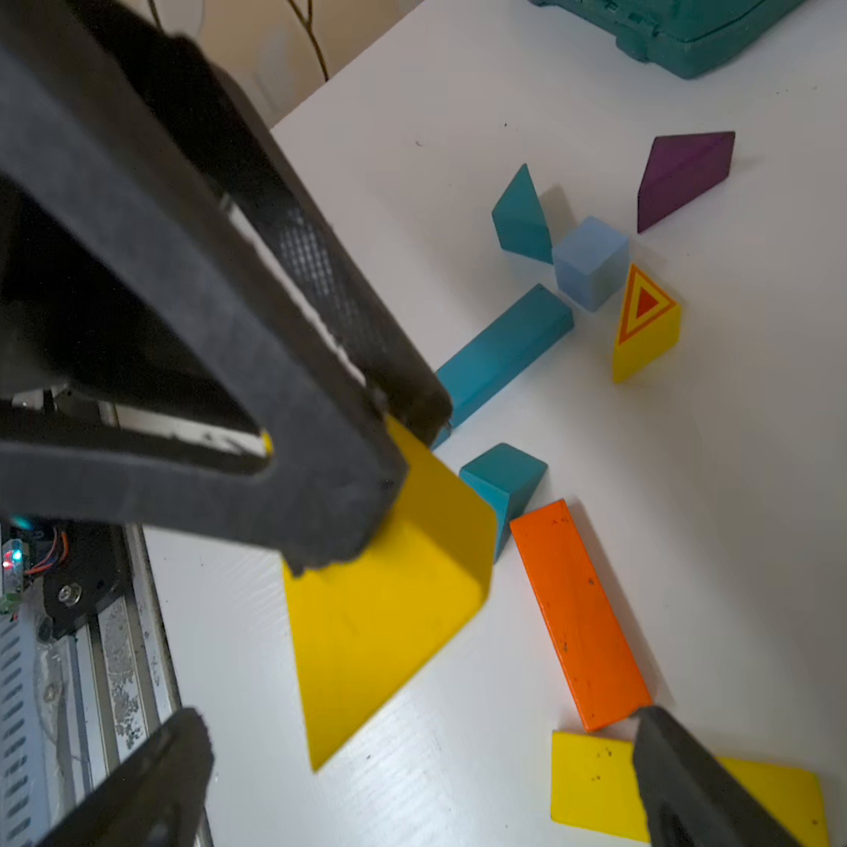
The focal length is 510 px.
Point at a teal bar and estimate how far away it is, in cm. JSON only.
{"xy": [504, 353], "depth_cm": 29.0}
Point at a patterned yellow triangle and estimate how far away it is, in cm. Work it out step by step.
Position in the image: (644, 320)
Edge pixels: (619, 322), (679, 334)
Apparent span = √((679 − 619)² + (334 − 322)²) = 61 px
Actual span ≈ 3.3 cm
Depth = focal length × actual span / apparent span = 510 × 3.3 / 61 = 27.6 cm
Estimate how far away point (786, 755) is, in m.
0.19
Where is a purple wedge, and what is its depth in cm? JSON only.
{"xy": [685, 179], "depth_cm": 28.9}
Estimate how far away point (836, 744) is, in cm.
18.9
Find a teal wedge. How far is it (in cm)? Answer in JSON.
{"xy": [522, 217], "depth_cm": 30.7}
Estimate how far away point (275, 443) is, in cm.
6.2
